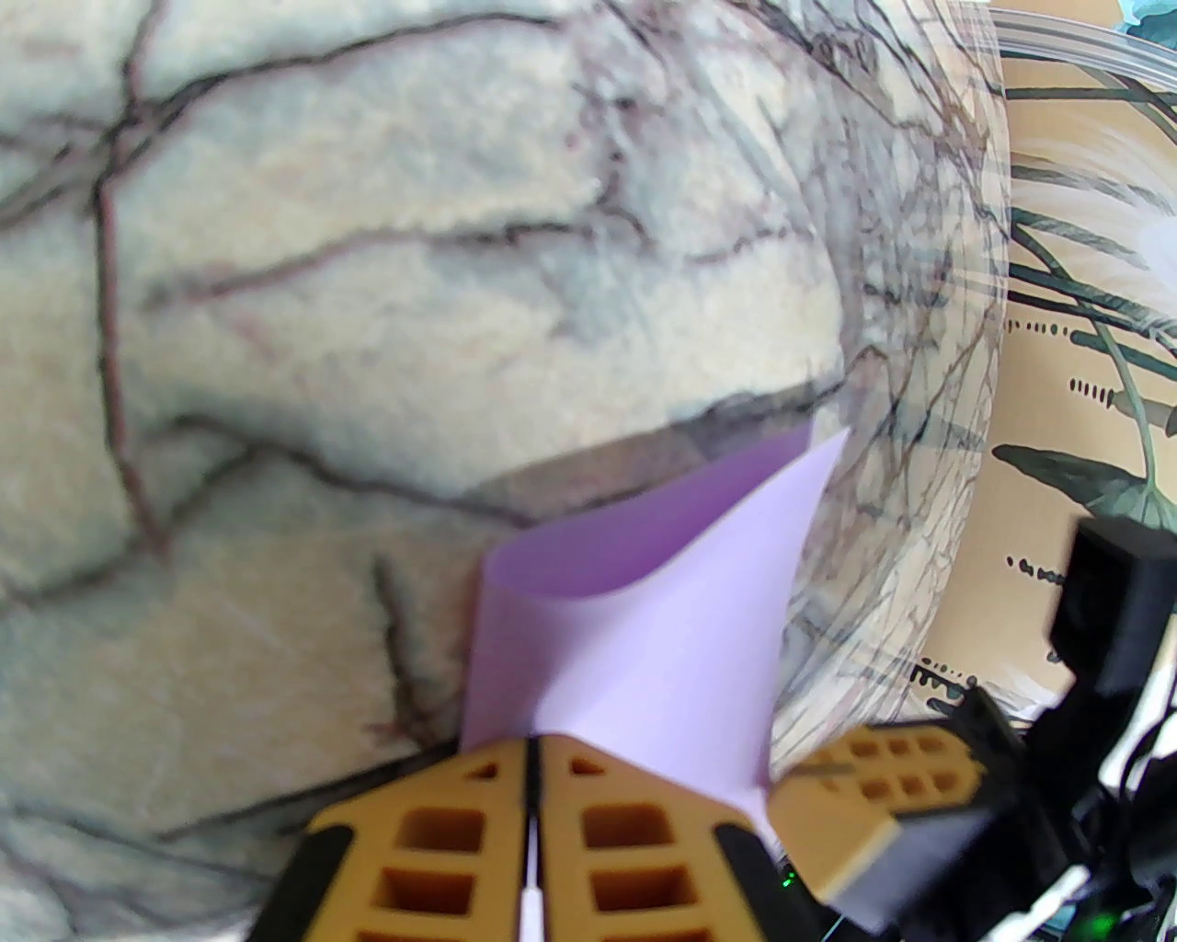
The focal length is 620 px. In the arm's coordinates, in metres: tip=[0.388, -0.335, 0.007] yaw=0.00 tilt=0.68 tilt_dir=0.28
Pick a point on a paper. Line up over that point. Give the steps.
Paper: at (631, 623)
Spot straight below the gripper: (500, 736)
Gap right in the picture ≈ 0.020 m
Gap up in the picture ≈ 0.018 m
Picture right, in the arm's axes = (cos(yaw), sin(yaw)) = (cos(0.00), sin(0.00)) = (1.000, 0.000)
Picture up, in the arm's axes = (-sin(yaw), cos(yaw)) = (0.000, 1.000)
Move = gap right · picture right + gap up · picture up = 0.020 · (1.000, 0.000) + 0.018 · (0.000, 1.000) = (0.020, 0.018) m
New position = tip + move = (0.388, -0.335) + (0.020, 0.018) = (0.408, -0.317) m
Distance to move = √(0.020² + 0.018²) = 0.027 m
Lined up before the move (within 0.02 m)? 0.027 ≥ 0.02, so no
